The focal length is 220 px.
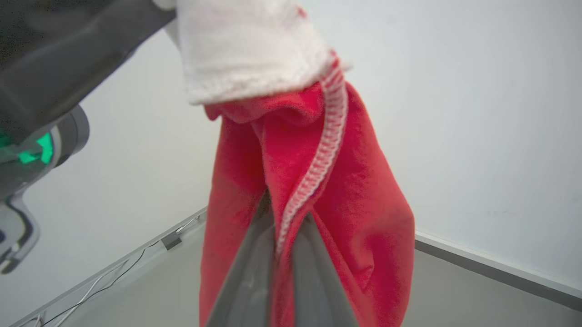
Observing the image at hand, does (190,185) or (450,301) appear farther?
(190,185)

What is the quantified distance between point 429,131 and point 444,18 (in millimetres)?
211

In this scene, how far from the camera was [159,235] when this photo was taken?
30.87 inches

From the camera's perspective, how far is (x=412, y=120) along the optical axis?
19.59 inches

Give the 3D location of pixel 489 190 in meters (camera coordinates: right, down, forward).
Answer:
(0.416, 0.022, 0.448)

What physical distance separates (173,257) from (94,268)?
0.773ft

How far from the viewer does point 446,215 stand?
538mm

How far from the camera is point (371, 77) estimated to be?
0.522 m

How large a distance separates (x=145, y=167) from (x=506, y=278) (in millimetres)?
1035

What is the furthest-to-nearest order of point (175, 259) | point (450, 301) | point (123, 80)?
point (175, 259) → point (123, 80) → point (450, 301)

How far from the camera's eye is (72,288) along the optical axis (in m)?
0.630

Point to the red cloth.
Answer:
[363, 195]

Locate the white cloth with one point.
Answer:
[246,50]

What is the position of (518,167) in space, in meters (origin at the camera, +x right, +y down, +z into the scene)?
(0.429, -0.022, 0.398)

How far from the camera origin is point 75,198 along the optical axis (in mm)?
599

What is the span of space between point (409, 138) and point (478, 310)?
435 millimetres

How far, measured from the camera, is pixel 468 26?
36.2 centimetres

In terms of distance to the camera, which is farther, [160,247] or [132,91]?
[160,247]

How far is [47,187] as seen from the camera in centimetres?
56.0
